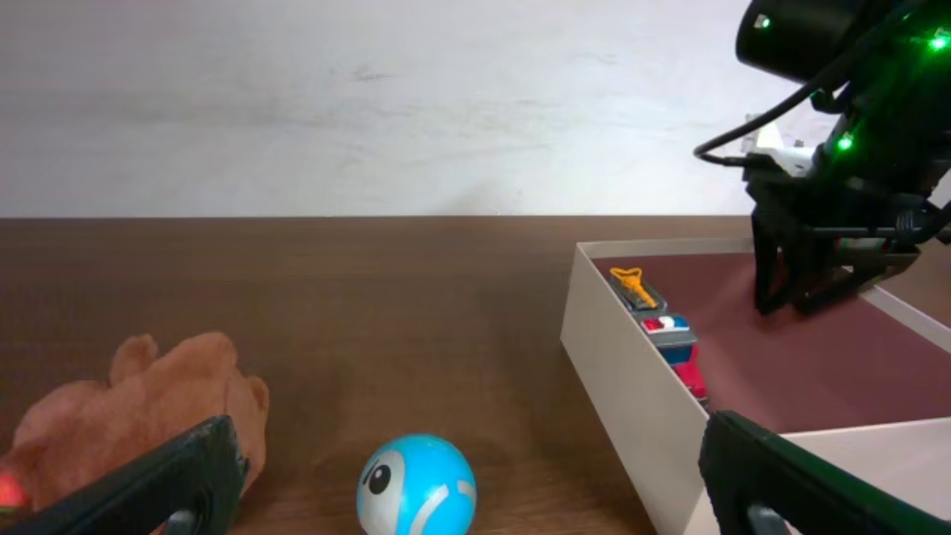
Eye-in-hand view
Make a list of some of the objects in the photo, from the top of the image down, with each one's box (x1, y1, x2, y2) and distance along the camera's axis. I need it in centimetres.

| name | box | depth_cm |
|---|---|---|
| white box | [562, 239, 951, 535] | 26.6 |
| yellow plastic toy | [609, 268, 657, 308] | 35.6 |
| toy car | [609, 268, 707, 404] | 31.1 |
| brown plush toy | [0, 333, 269, 511] | 22.2 |
| blue ball | [357, 434, 477, 535] | 21.9 |

